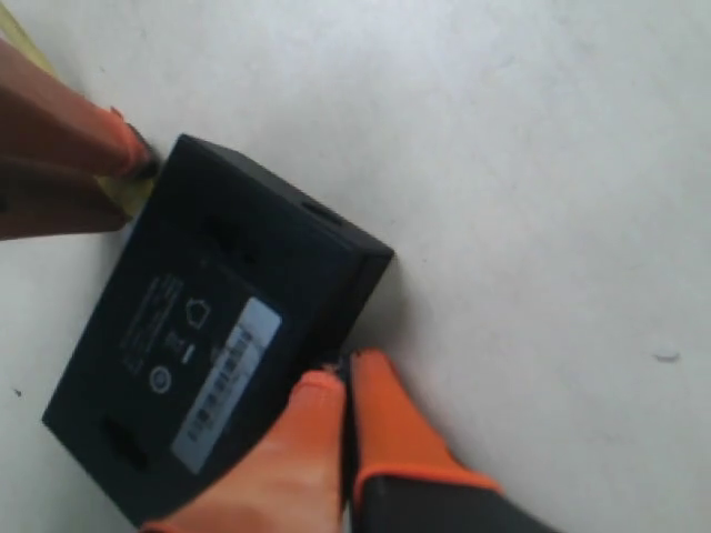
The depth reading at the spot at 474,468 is 116 millimetres.
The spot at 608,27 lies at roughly 108 millimetres from the camera.
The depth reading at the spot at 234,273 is 112 millimetres.
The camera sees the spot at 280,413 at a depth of 115 millimetres.
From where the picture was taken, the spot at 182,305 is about 117 millimetres away.
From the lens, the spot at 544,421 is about 110 millimetres away.
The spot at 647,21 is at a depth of 106 millimetres.
